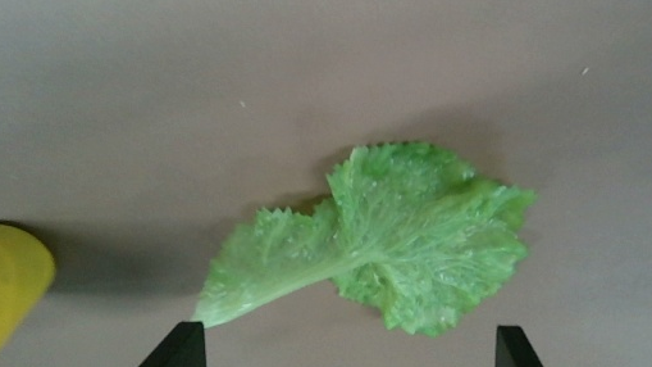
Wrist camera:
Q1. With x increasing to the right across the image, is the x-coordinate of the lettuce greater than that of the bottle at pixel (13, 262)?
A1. Yes.

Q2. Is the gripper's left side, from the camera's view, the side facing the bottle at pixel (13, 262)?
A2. Yes.

